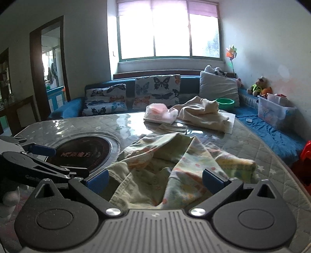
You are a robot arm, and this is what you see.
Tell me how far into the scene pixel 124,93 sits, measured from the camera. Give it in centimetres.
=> The camera is 188.4 centimetres from pixel 124,93.
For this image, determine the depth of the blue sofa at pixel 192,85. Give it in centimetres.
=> Looks like 190.5 centimetres.
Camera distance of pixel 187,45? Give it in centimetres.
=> Around 240.8 centimetres.
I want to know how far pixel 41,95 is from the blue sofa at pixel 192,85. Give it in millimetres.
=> Just about 2758 millimetres.
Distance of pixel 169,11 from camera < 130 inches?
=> yes
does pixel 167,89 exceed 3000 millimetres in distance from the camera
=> no
